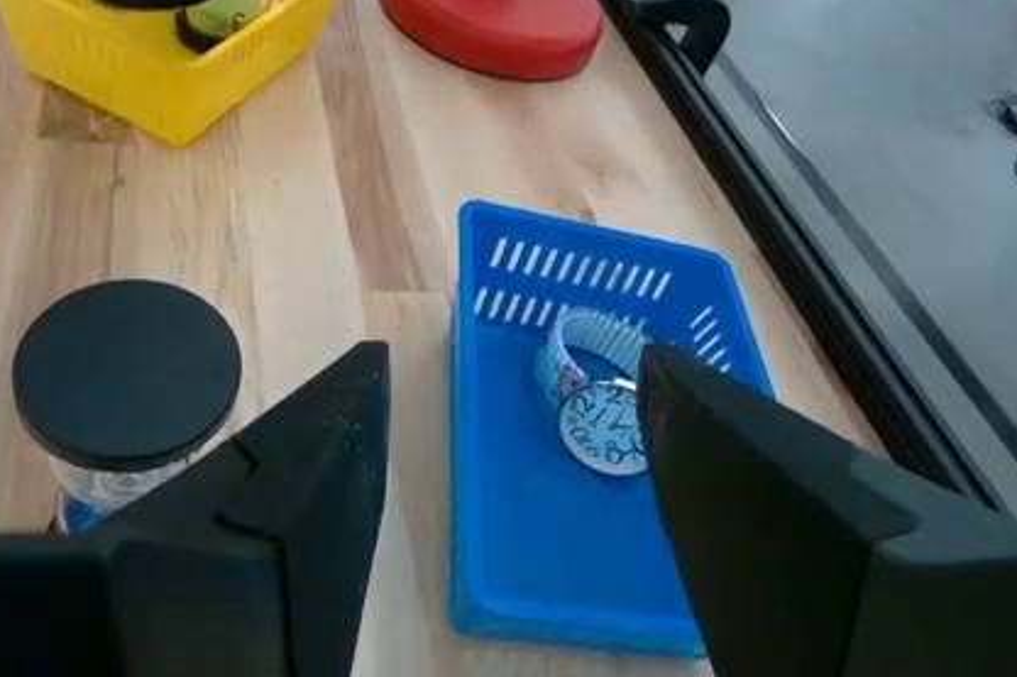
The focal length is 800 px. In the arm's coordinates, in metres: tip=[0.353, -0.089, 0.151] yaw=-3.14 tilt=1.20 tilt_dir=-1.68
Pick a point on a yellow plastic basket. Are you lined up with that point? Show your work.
Yellow plastic basket: at (160, 6)
Where the gripper would land if lowered straight down: below the picture
Offset right in the picture ~ -0.096 m
Offset up in the picture ~ 0.194 m
Picture right, in the arm's axes = (cos(yaw), sin(yaw)) = (cos(-3.14), sin(-3.14)) = (-1.000, -0.002)
Picture up, in the arm's axes = (-sin(yaw), cos(yaw)) = (0.002, -1.000)
Move = offset right * picture right + offset up * picture up = -0.096 * (-1.000, -0.002) + 0.194 * (0.002, -1.000) = (0.096, -0.194) m
New position = tip + move = (0.353, -0.089) + (0.096, -0.194) = (0.449, -0.283) m
Distance to move = sqrt(0.096**2 + (-0.194)**2) = 0.216 m
Lined up (within 0.02 m)? 0.216 >= 0.02, so no
